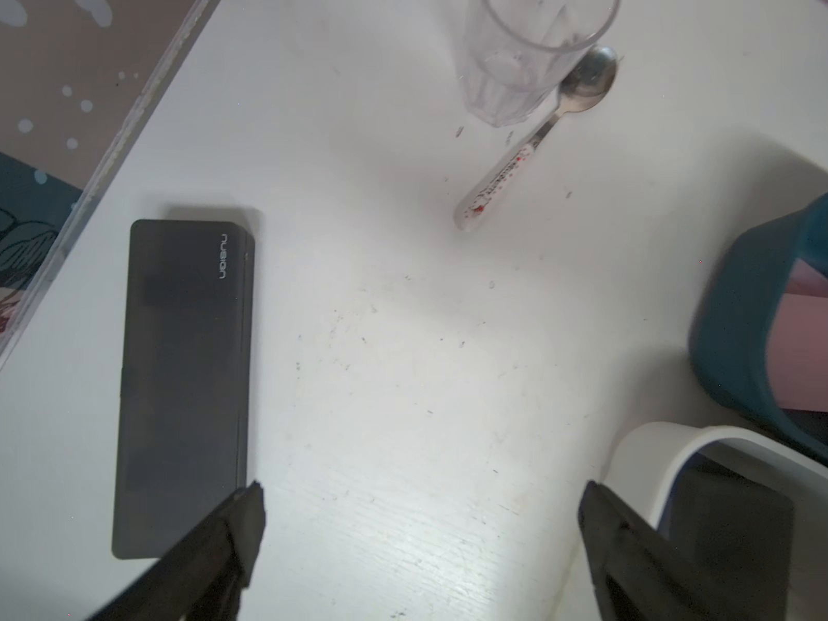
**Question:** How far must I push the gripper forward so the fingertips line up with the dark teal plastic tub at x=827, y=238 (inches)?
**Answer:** 7.7 inches in the pointing direction.

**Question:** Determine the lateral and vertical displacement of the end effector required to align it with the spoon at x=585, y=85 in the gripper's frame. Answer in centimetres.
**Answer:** Move the gripper 12.6 centimetres to the right and 10.7 centimetres up.

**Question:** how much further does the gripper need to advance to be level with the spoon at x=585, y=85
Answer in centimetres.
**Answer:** I'd say 24.8 centimetres.

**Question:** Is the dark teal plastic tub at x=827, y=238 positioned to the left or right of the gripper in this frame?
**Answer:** Right.

